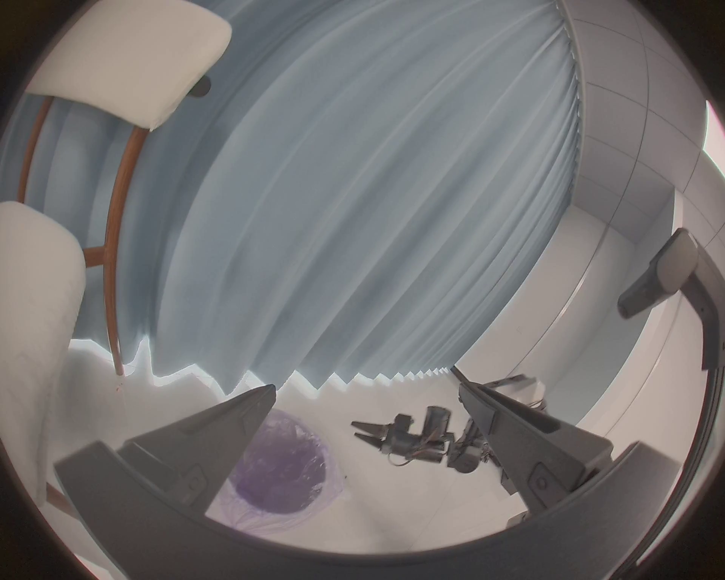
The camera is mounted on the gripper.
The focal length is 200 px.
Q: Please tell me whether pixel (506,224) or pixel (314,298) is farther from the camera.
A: Pixel (506,224).
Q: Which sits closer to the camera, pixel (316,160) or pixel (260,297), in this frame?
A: Pixel (316,160).
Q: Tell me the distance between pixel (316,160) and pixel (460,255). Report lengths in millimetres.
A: 673 millimeters.
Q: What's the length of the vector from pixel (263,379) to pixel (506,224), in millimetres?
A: 1340 millimeters.
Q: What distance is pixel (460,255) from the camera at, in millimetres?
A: 766 millimeters.
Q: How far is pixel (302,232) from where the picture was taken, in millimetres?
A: 368 millimeters.
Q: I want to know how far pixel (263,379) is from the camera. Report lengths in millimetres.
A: 620 millimeters.
